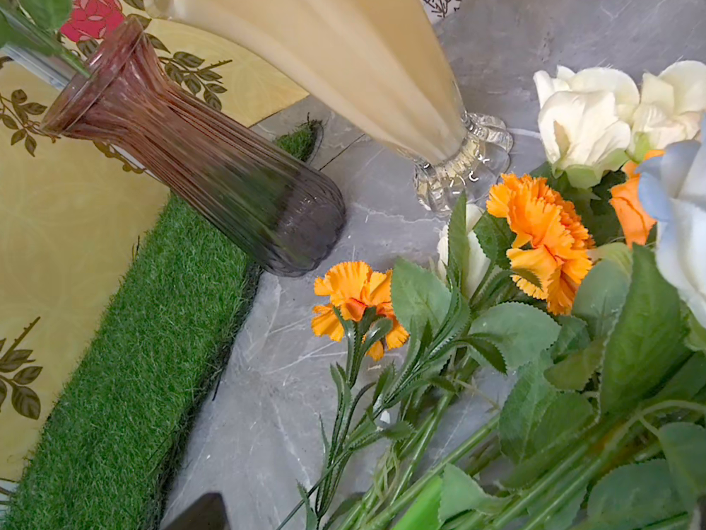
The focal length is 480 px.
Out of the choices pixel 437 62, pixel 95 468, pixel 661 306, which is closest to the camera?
pixel 661 306

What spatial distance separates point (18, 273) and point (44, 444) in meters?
0.21

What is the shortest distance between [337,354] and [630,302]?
11.00 inches

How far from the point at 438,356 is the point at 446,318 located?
0.02 metres

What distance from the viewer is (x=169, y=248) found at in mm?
691

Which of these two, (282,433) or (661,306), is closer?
(661,306)

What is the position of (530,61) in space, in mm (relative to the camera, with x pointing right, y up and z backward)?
(160, 170, -398)

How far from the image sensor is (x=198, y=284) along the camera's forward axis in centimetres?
59.1

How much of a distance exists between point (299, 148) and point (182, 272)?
201 mm

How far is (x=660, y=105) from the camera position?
0.740 feet

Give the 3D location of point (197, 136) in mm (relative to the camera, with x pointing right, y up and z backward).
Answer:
(-114, 93, -397)

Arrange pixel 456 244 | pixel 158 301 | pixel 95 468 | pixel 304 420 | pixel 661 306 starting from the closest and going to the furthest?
pixel 661 306
pixel 456 244
pixel 304 420
pixel 95 468
pixel 158 301

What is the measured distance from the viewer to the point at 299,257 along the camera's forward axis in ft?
1.49

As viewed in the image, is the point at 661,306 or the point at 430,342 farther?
the point at 430,342

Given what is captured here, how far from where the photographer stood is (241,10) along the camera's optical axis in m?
0.25

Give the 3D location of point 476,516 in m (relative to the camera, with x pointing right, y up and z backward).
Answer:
(0.058, -0.108, -0.216)

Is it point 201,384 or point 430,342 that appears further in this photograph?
point 201,384

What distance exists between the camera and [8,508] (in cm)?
65.0

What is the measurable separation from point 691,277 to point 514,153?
10.05 inches

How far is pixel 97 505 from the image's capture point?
1.655 ft

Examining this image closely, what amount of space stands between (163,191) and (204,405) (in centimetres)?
49.3

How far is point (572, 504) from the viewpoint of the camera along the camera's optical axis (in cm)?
18.7

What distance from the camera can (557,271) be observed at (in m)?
0.23
